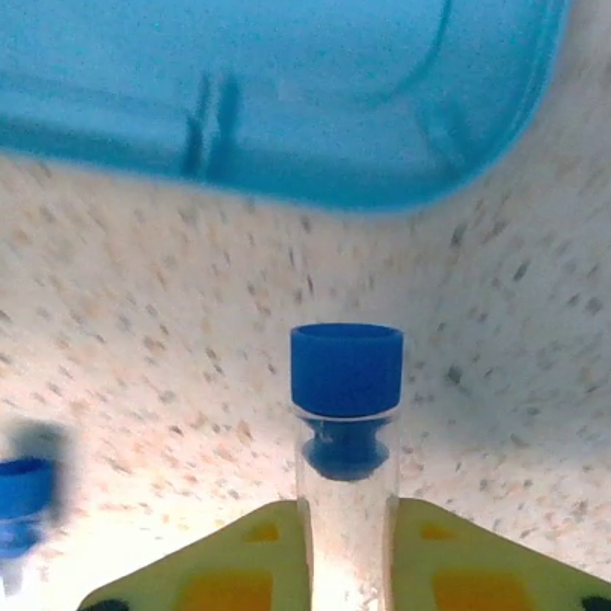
To grasp the blue cap at 346,364, the gripper must open about 0.6 in.
From where the picture was taken, the lid at 14,485 is about 5.2 in away.
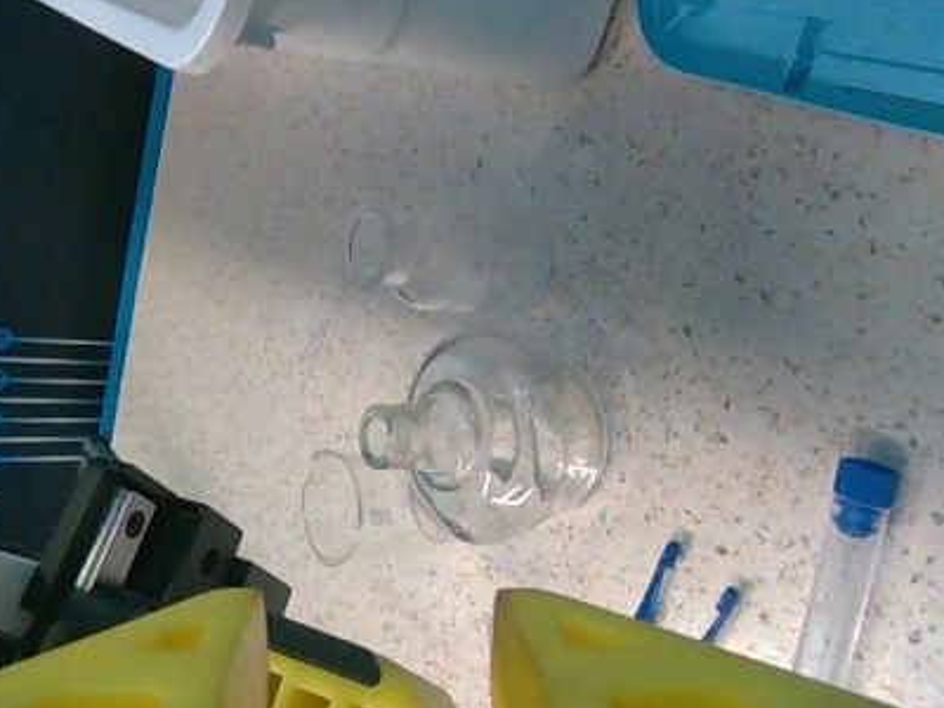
From where the picture was taken, the blue cap is about 10.1 in away.
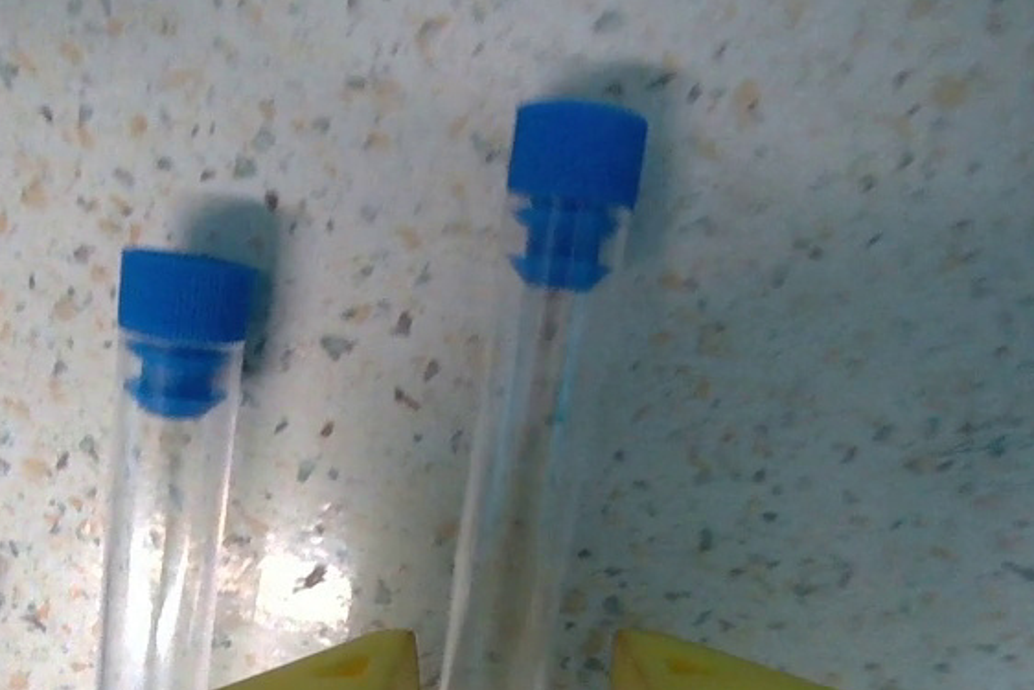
From where the picture was taken, the blue cap at 576,148 is about 3.3 in away.
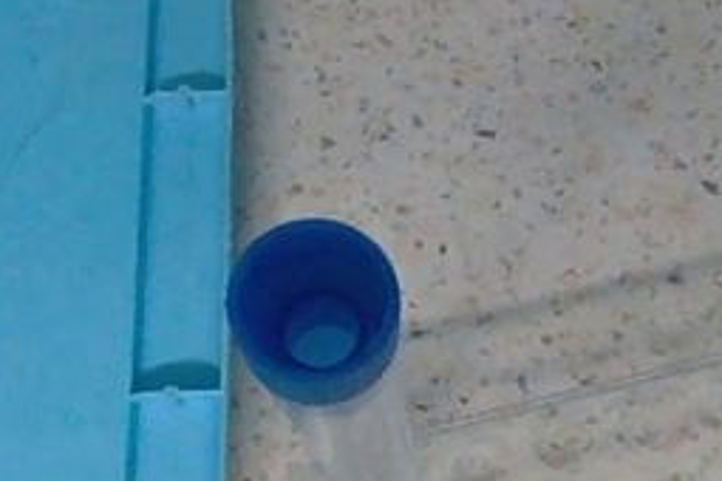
From where the picture was taken, the blue cap is about 4.0 in away.
